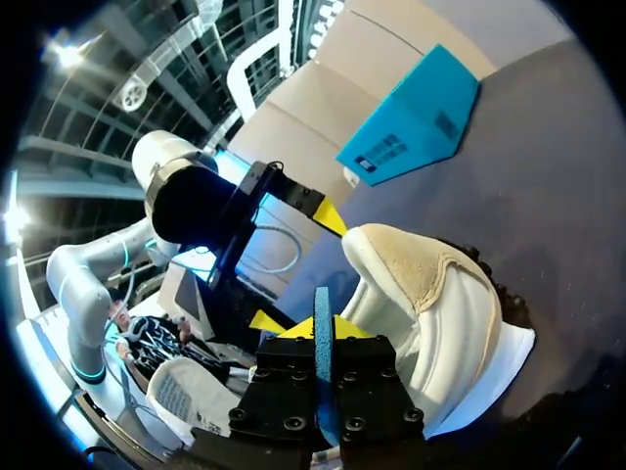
what is the distance from camera to the point at (259,150) minus the distance to the point at (329,278)
It's 1.33 m deeper.

Give me the depth of the point at (238,119).
Around 5.02 m.

please estimate depth for the point at (323,152)
The point at (323,152) sits about 1.89 m away.

In terms of distance from the camera, does the point at (316,163) exceed the point at (199,129)? (yes/no)
no

Measure how far the point at (329,278) and the point at (316,163) are from each other.
My estimate is 1.67 m.

how far apart the point at (238,119) and the point at (199,129)
About 1.24 m apart.

Could you estimate how far the point at (356,129) is from the camera?
Its depth is about 1.88 m.

